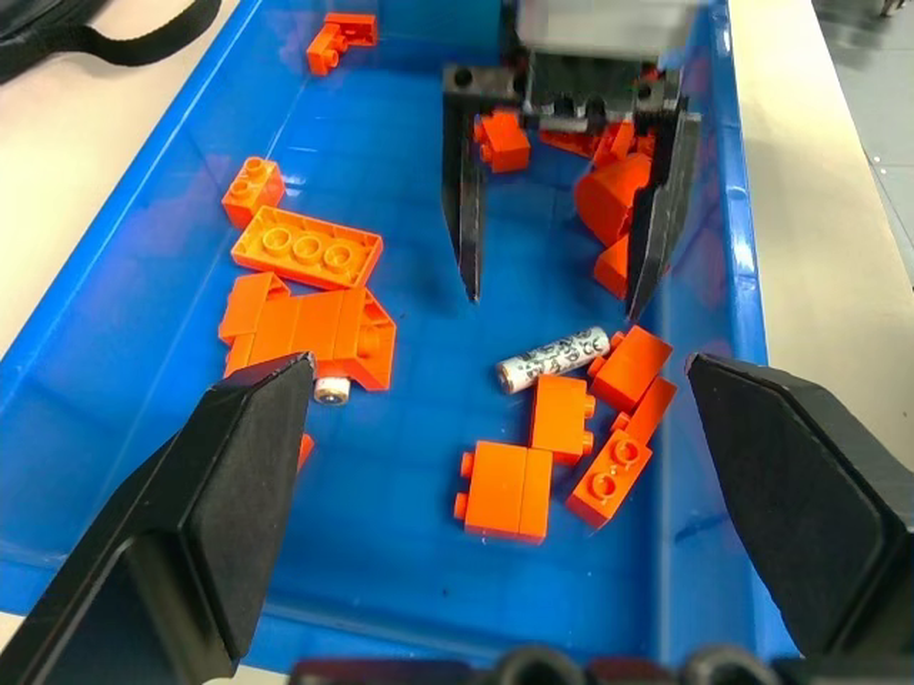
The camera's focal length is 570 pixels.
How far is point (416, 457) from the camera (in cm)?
20.7
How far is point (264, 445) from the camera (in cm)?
7.7
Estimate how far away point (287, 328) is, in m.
0.207
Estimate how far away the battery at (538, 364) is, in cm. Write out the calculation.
True size ~ 4.6 cm
Endpoints: (499, 380), (608, 338)
Apparent size = sqrt((608 - 499)**2 + (380 - 338)**2) = 117 px
Distance = focal length * true size / apparent size = 570 * 4.6 / 117 = 22.4 cm
